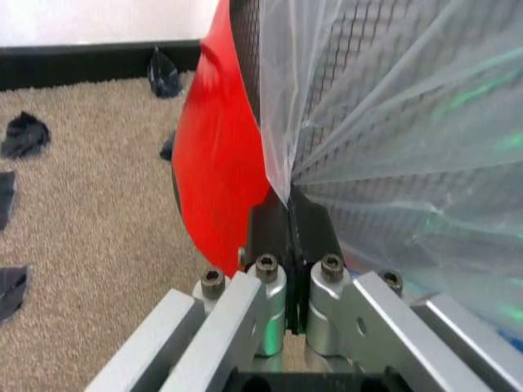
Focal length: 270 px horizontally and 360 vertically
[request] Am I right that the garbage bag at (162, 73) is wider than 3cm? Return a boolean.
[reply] true
